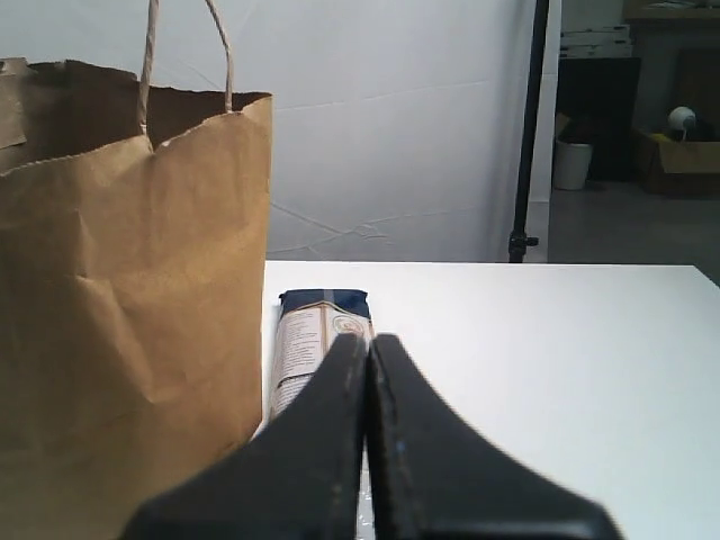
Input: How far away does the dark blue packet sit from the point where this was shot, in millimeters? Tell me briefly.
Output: Around 471 millimeters.
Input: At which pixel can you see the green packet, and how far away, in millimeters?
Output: I can't answer that: there isn't a green packet in the photo.
